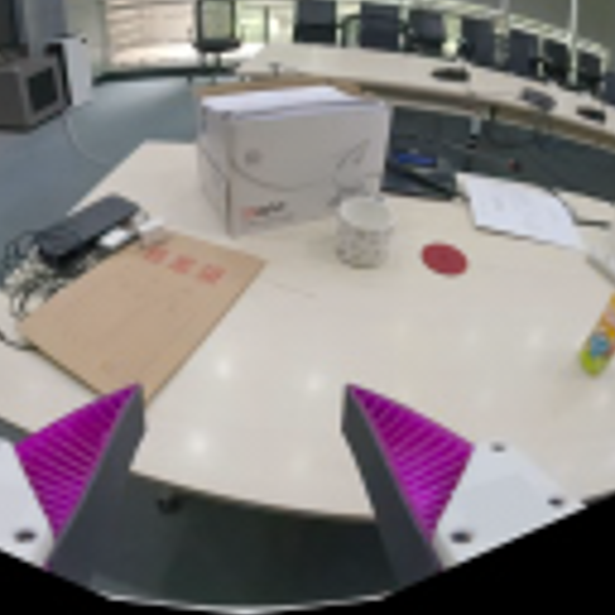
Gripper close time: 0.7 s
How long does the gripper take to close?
The gripper takes 0.7 s to close.
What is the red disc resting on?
The red disc is resting on the pale table.
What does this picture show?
It shows a gripper with purple ribbed fingers facing a pale table with a box, a mug, papers and other items, in a room with chairs.
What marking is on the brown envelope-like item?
It has a row of red printed marks near one end.
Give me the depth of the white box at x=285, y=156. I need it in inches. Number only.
26.1
